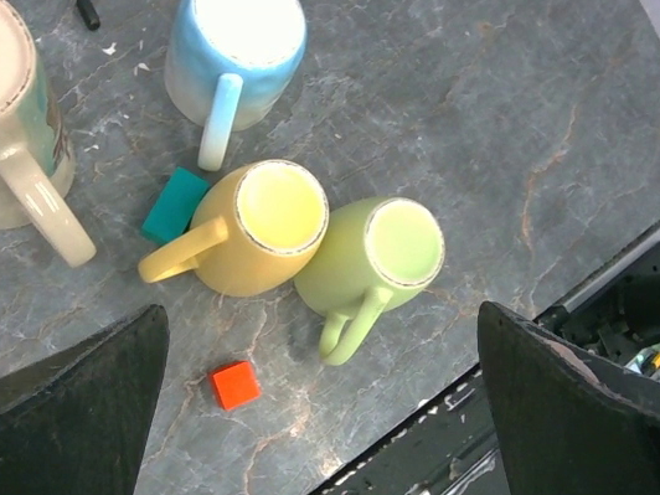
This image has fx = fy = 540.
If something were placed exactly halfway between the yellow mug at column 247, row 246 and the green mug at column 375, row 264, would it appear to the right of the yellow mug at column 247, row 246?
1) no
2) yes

2) yes

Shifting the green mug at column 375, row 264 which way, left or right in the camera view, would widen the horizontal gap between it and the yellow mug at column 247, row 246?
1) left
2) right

2) right

